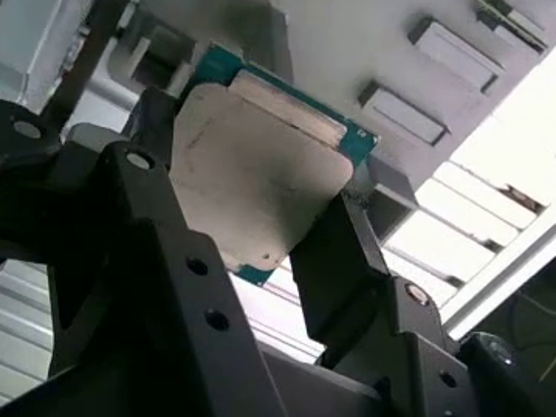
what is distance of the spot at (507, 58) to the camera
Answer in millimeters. 378
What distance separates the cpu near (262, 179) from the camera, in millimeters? 148
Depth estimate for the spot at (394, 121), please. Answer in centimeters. 38.6
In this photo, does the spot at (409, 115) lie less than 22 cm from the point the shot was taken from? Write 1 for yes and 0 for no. 0
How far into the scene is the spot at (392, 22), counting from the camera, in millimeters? 363
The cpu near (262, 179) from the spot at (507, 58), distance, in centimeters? 28.1
